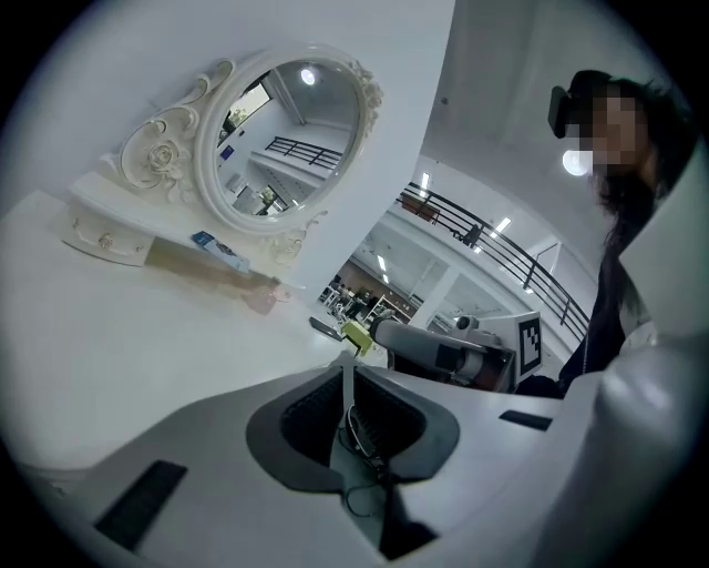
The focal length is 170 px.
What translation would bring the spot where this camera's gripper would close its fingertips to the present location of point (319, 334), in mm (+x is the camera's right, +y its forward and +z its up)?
(-135, 507, -146)

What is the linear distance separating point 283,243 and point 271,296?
251mm

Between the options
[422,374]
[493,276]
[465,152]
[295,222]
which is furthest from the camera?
[465,152]

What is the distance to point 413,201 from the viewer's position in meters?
3.382

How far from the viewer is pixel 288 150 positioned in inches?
167.88

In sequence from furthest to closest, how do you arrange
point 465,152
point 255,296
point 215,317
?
point 465,152, point 255,296, point 215,317

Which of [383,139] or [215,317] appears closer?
[215,317]

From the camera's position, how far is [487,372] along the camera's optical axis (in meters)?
0.122

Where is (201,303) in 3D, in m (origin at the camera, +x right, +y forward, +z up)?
(-0.314, 0.273, -0.043)

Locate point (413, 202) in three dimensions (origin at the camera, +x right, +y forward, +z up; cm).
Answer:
(136.7, 340.7, 180.3)

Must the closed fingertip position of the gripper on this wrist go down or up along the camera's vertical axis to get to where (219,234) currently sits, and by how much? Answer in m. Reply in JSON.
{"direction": "up", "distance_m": 0.189}

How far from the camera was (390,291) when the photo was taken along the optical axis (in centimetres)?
572.7

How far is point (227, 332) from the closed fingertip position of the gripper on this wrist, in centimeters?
30.5

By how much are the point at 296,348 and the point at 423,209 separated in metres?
3.799

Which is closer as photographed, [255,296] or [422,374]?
[422,374]

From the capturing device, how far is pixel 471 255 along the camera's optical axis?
2.614 meters

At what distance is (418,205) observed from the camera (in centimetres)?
336.0

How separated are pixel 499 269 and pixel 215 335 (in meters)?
3.640

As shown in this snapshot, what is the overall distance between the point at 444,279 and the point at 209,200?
310.8cm

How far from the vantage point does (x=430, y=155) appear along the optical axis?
3.560 metres

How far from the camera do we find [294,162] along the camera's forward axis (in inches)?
157.29

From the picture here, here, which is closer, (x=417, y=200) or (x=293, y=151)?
(x=417, y=200)

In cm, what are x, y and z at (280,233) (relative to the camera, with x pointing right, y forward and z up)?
(-26.4, 57.1, 18.1)

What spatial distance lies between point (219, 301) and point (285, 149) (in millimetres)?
6170

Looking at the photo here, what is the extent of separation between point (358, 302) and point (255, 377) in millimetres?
5910

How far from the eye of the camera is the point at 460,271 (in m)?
2.656

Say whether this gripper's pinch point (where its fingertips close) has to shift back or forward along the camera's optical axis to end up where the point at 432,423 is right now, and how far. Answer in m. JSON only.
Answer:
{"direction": "back", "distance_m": 0.063}
